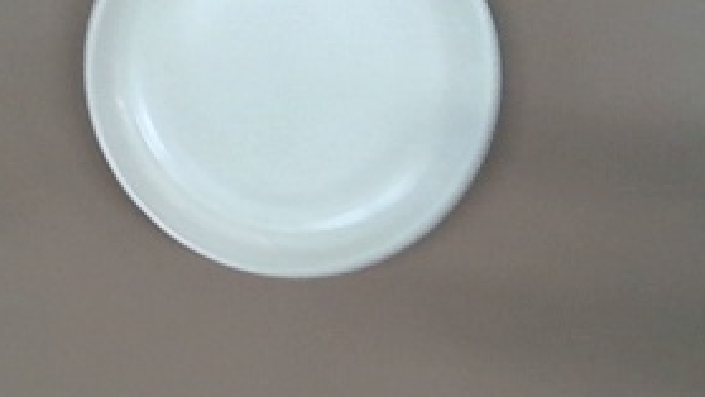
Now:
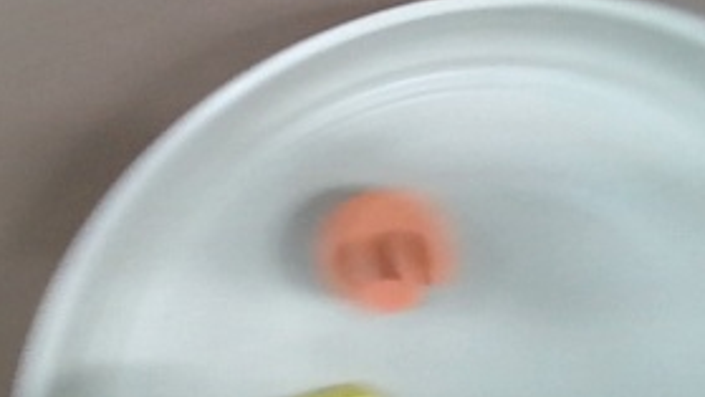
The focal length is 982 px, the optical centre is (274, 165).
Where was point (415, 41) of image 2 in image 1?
out of view
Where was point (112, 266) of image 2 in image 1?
out of view
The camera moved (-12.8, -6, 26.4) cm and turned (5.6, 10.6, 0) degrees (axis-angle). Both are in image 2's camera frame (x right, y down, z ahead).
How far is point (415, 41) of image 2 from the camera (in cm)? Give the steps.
In image 1: out of view, so can't triangulate
Estimated depth ≈ 19.8 cm
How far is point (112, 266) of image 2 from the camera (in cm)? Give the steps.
In image 1: out of view, so can't triangulate
Estimated depth ≈ 19.7 cm
